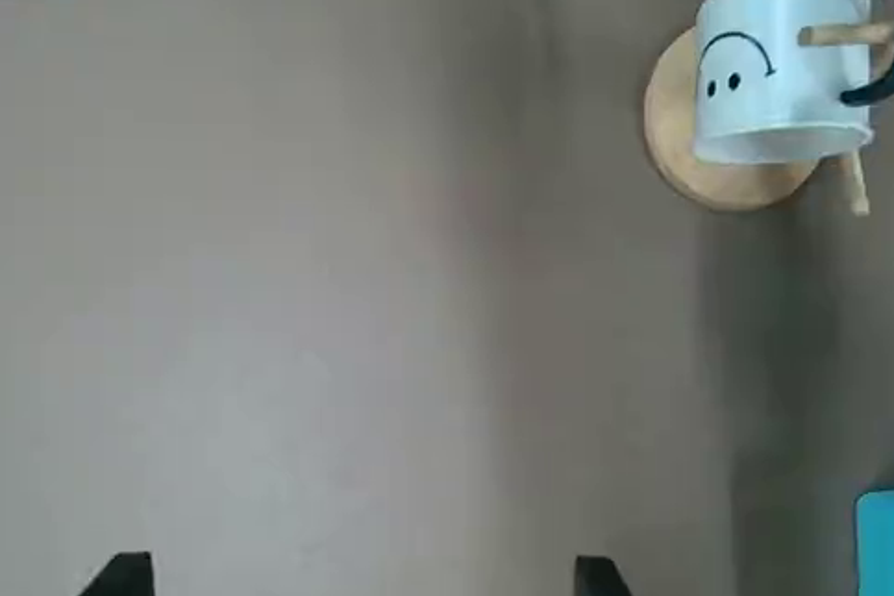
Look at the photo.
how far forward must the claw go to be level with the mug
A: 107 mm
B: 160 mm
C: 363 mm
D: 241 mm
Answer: D
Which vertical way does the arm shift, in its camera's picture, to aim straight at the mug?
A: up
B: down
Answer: A
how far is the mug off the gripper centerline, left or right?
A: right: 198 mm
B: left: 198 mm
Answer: A
